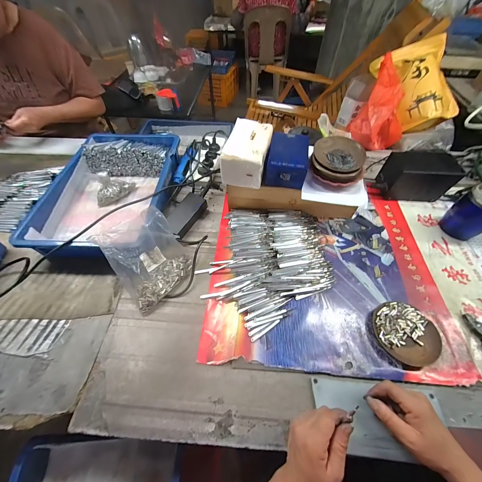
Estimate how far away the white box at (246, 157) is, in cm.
54.6
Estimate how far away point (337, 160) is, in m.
0.513
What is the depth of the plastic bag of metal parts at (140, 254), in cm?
46.9
